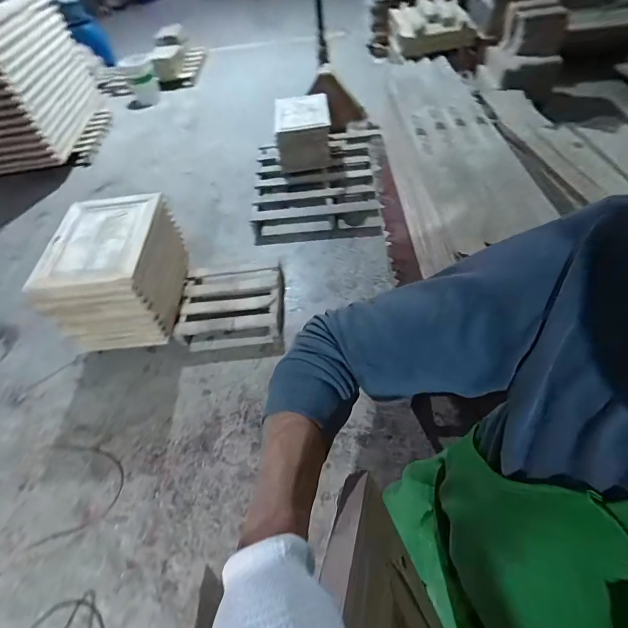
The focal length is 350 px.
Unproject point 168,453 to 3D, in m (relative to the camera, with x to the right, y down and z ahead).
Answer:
(-0.634, 0.607, 1.508)

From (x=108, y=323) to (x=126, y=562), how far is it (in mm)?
945

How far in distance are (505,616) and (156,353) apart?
177.3 cm

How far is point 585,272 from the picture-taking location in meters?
0.168

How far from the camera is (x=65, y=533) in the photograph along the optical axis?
133.9 cm

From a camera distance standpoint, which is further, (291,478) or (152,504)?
(152,504)

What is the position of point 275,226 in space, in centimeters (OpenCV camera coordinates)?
(-25.1, -57.3, 225.5)

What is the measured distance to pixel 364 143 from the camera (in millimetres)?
2526

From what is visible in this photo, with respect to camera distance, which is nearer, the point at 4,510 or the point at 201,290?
the point at 4,510

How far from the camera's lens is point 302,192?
232.9 centimetres

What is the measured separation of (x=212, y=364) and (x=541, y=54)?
98.47 inches

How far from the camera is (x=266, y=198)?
2319 mm

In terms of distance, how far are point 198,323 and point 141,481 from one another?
0.729 metres

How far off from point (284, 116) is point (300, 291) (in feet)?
4.021

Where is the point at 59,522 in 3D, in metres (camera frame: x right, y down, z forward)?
(-1.000, 0.819, 1.363)

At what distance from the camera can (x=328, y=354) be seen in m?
0.307

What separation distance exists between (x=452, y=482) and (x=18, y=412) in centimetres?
198.6

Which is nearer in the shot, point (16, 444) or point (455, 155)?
point (455, 155)

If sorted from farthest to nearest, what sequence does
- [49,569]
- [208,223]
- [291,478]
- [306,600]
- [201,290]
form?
[208,223] > [201,290] > [49,569] > [291,478] > [306,600]

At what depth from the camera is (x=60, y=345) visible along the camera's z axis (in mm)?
1790

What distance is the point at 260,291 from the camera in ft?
6.221

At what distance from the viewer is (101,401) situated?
1661 millimetres

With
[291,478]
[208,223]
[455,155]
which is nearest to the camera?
[291,478]
